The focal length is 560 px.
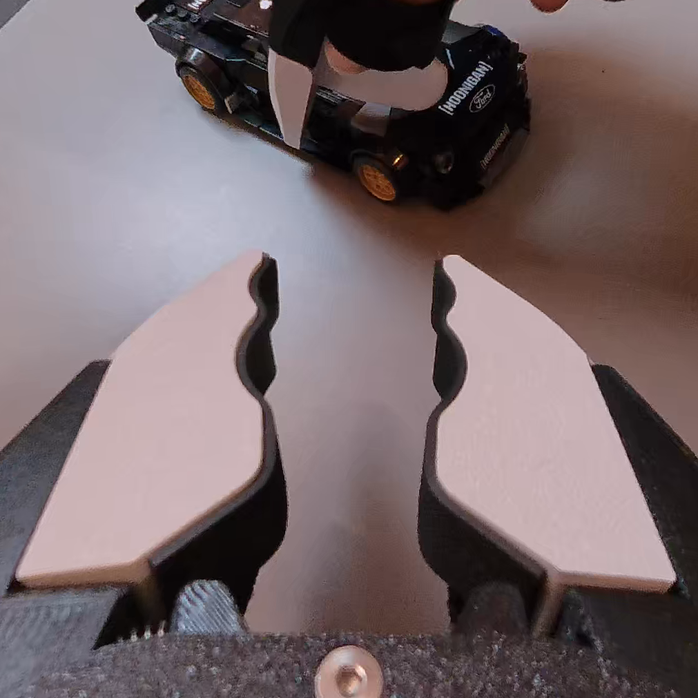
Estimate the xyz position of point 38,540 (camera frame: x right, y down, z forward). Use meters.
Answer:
(-0.035, 0.021, 0.067)

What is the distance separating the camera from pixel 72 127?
25.4 centimetres

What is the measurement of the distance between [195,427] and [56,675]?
0.034m

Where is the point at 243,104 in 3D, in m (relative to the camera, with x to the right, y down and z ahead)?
(-0.045, -0.108, 0.233)

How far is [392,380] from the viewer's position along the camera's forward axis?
0.187 metres

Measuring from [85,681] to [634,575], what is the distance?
5.6 cm

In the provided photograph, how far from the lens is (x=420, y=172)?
0.646ft

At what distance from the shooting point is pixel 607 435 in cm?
8.0

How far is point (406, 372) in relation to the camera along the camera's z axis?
18.7cm

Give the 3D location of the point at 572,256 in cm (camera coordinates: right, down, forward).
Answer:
(8.1, -3.5, 19.4)

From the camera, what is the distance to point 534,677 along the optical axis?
0.052 metres

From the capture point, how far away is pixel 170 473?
0.245ft

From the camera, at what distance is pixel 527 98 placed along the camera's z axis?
223 millimetres

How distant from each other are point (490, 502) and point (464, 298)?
0.047m

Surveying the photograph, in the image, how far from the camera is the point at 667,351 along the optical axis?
0.582 feet
